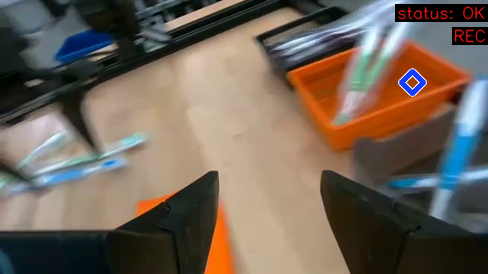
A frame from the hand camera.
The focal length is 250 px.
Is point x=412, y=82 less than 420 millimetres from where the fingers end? yes
